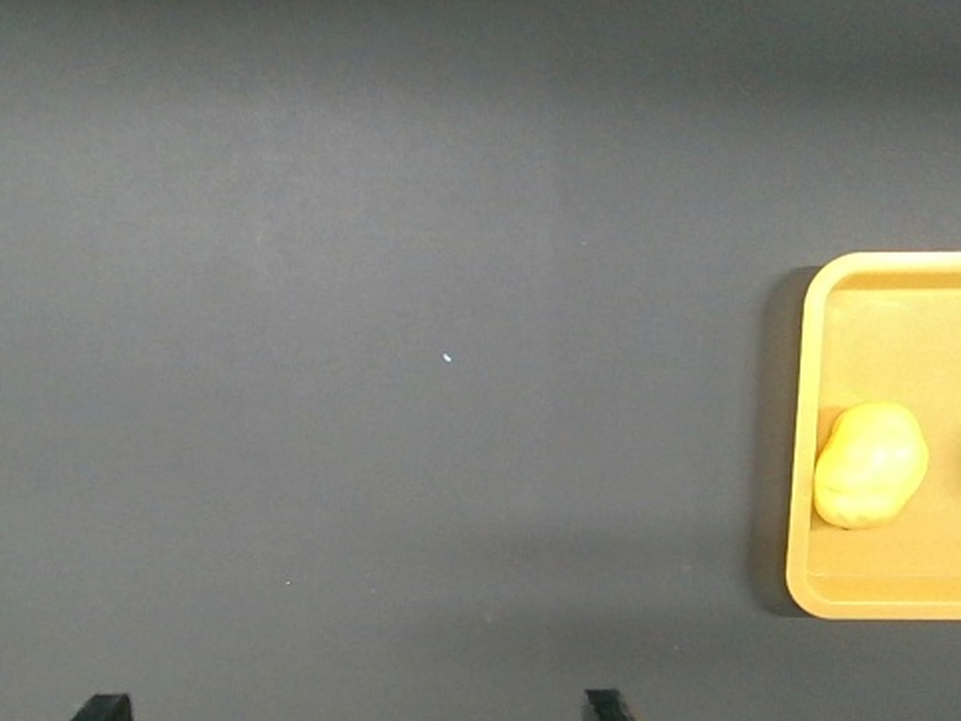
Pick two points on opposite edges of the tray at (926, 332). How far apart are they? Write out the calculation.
Real span ≈ 26.1 cm
Edge pixels: (912, 255), (912, 616)
Apparent span = 616 − 255 = 361 px
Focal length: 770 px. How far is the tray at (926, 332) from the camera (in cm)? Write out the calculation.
Distance = focal length × real span ÷ apparent span = 770 × 26.1 ÷ 361 = 55.7 cm
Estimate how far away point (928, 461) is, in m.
0.530
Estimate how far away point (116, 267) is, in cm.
57.6
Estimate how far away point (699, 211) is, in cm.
55.2
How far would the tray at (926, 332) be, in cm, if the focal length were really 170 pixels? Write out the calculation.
Distance = focal length × real span ÷ apparent span = 170 × 26.1 ÷ 361 = 12.3 cm
